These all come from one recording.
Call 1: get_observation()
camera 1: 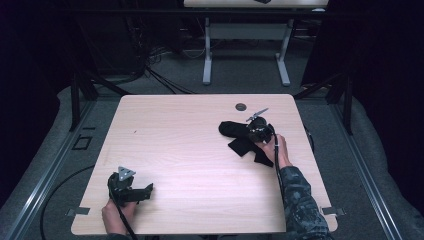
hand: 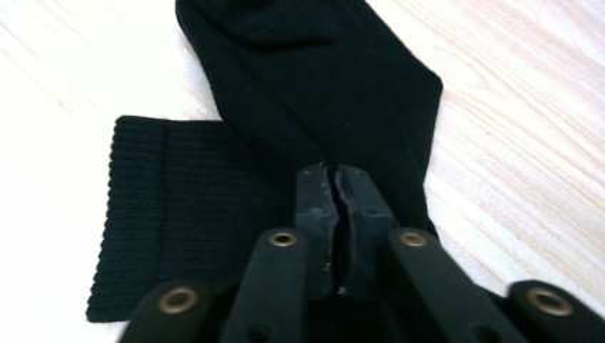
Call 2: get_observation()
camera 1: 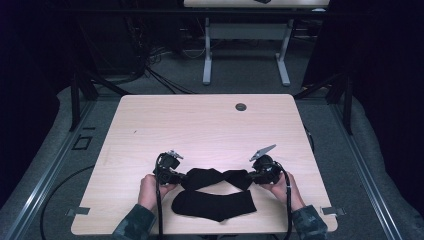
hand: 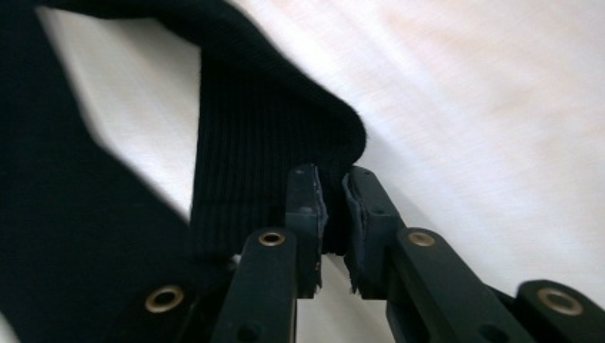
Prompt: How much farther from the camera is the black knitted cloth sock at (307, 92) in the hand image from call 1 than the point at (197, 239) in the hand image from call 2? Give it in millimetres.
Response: 27 millimetres

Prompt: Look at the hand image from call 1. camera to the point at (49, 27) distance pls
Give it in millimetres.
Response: 141 millimetres

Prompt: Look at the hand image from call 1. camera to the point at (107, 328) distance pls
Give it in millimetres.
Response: 111 millimetres

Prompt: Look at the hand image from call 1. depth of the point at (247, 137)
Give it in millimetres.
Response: 110 millimetres

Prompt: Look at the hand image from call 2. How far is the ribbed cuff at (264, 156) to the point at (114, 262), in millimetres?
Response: 61 millimetres

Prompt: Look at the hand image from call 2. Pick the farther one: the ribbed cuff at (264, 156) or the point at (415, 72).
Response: the point at (415, 72)

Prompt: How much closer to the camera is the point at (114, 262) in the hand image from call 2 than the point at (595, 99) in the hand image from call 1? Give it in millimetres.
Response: 45 millimetres

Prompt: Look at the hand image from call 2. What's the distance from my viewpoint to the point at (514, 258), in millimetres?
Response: 112 millimetres

